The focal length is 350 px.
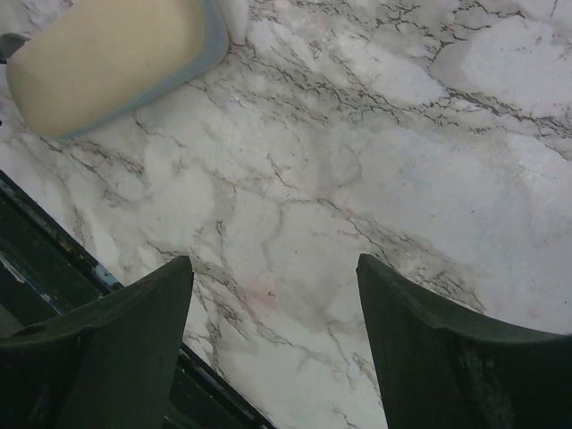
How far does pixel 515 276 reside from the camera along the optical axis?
22.4cm

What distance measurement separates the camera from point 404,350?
9.0 centimetres

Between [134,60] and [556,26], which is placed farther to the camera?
[134,60]

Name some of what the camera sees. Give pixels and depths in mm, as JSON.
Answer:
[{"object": "umbrella", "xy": [107, 63], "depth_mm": 229}]

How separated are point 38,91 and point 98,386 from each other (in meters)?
0.265

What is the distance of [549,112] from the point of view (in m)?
0.199

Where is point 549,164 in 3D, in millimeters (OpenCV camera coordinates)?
(154, -31, 205)

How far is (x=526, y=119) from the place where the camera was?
20.3 cm

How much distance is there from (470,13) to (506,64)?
3.6 cm

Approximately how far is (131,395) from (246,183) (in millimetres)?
196

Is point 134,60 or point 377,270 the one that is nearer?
point 377,270

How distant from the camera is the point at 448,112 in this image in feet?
0.710

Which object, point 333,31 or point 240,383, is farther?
point 240,383

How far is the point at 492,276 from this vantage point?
0.751 ft

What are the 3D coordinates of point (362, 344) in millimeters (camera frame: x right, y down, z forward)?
(57, 99, 272)

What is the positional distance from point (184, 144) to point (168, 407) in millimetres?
272

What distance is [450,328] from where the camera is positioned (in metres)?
0.070

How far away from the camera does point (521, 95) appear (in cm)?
20.2
